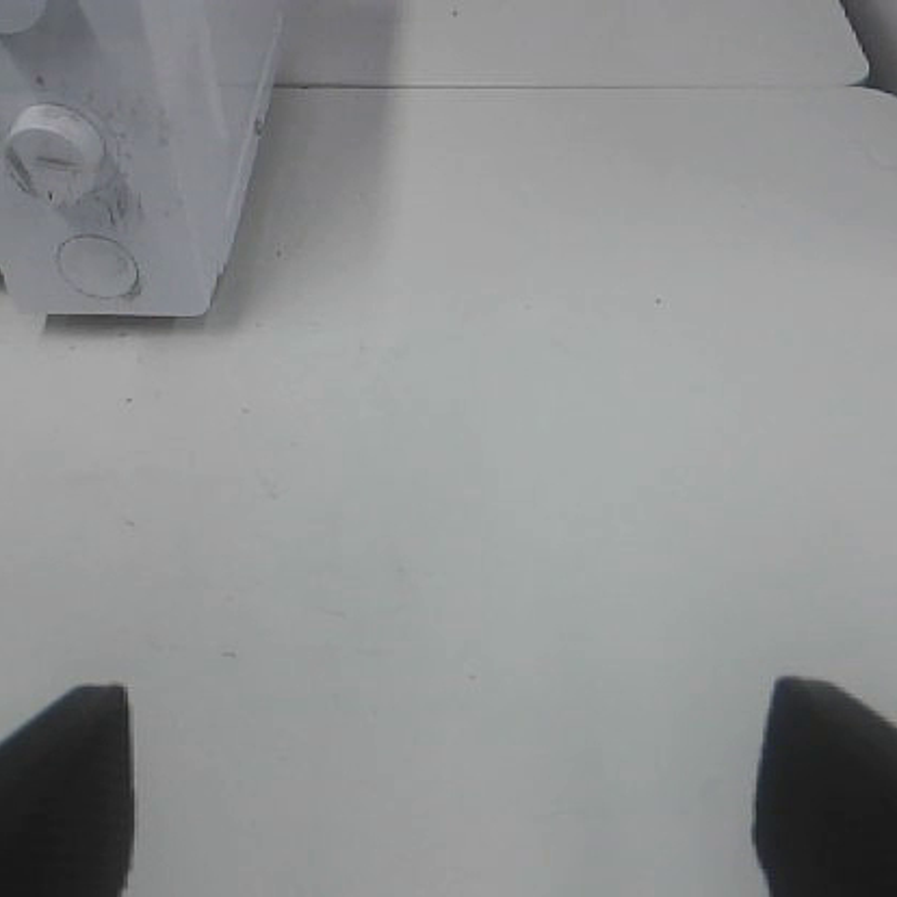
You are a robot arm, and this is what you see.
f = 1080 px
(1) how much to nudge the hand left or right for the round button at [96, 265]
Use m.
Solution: left by 0.151
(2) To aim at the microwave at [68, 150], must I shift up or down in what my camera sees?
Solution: up
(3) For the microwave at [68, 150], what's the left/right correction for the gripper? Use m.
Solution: left by 0.143
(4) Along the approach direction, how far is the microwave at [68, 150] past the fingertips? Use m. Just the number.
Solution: 0.354
